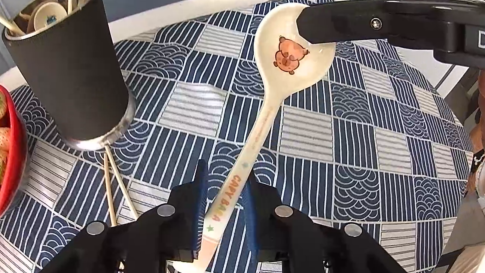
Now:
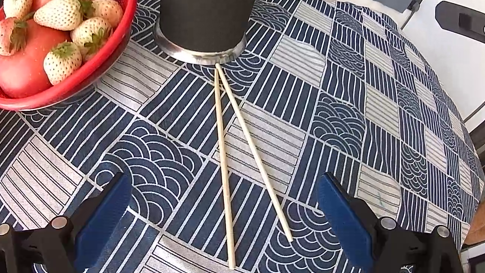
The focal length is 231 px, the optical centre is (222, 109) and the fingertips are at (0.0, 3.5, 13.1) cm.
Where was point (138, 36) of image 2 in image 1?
[45, 133]
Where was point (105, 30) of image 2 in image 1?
[3, 162]
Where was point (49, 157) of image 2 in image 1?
[12, 251]
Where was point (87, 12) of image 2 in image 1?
out of view
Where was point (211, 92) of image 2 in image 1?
[103, 178]
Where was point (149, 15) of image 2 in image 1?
[44, 115]
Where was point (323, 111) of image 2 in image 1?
[218, 166]
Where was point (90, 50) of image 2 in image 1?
out of view
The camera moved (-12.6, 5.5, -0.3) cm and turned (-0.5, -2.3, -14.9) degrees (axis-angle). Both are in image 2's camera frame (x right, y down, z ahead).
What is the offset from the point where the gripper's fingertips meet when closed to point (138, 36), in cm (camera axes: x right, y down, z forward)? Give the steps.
Match in image 1: (45, 133)
Lens distortion: too large to triangulate
Depth ≈ 25.3 cm
Right of the camera ≈ -10.1 cm
Down from the camera ≈ -8.7 cm
Offset = (right, down, depth) − fingertips = (-10.1, -8.7, 25.3) − (0.0, 3.5, 13.1) = (-10.1, -12.2, 12.2) cm
If I closed now, would that point be between the fingertips? no
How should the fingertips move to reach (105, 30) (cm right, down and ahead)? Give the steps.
Match in image 1: (3, 162)
Lens distortion: too large to triangulate
Depth ≈ 15.4 cm
Right of the camera ≈ -9.0 cm
Down from the camera ≈ -6.1 cm
Offset = (right, down, depth) − fingertips = (-9.0, -6.1, 15.4) − (0.0, 3.5, 13.1) = (-9.0, -9.6, 2.3) cm
If I closed now, would that point be between the fingertips? no
